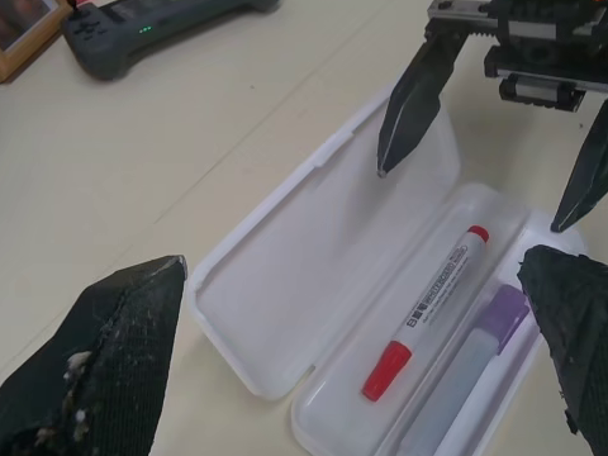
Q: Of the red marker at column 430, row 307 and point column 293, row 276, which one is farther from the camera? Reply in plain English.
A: The red marker at column 430, row 307 is more distant.
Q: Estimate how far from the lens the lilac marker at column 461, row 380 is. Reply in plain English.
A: Roughly 10.3 inches from the viewpoint.
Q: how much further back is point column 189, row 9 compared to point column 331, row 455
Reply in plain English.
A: About 8.7 inches.
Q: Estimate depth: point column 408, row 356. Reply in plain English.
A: It's 10.5 inches away.
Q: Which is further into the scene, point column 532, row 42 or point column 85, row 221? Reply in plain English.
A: It would be point column 85, row 221.
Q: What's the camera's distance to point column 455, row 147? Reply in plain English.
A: Point column 455, row 147 sits about 12.6 inches away.
